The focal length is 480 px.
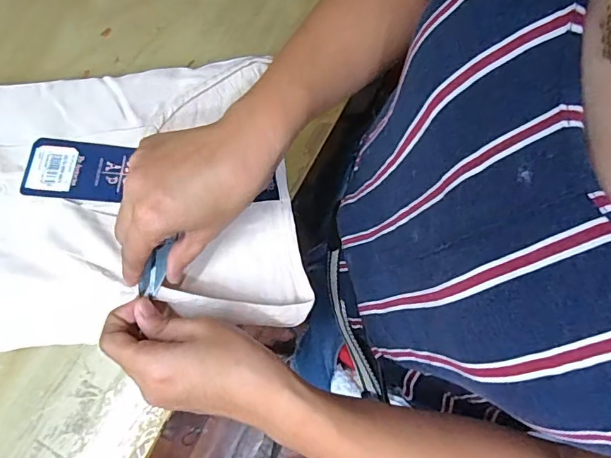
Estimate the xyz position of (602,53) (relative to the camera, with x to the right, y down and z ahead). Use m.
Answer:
(0.107, -0.064, 0.179)

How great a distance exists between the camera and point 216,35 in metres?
0.42

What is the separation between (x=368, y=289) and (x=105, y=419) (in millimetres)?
211

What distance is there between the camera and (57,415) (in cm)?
34.8

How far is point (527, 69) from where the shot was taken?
19.2 cm

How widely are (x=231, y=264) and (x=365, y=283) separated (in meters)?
0.10

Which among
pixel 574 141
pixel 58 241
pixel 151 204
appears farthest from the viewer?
pixel 58 241

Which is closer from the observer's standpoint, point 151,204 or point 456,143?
point 456,143

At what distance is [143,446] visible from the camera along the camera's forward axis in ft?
1.13

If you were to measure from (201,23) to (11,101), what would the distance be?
0.17 meters

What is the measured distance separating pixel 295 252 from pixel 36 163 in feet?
0.67

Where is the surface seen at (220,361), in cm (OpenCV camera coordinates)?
(-4.8, 7.3, 27.1)

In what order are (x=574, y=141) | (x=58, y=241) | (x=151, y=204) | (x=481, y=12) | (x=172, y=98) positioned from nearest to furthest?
(x=574, y=141) < (x=481, y=12) < (x=151, y=204) < (x=58, y=241) < (x=172, y=98)

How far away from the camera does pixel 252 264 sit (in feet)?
1.14

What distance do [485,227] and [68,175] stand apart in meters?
0.29

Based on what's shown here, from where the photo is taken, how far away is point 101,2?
1.388ft

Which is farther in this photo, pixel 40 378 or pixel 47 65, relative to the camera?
pixel 47 65

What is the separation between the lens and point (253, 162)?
26.8 centimetres

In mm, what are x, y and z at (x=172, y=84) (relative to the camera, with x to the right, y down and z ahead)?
(-107, -116, 373)

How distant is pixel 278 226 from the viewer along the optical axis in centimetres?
35.6

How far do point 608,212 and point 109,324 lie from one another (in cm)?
25.4

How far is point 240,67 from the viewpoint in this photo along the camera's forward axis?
0.38 metres

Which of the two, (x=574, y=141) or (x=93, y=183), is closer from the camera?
(x=574, y=141)
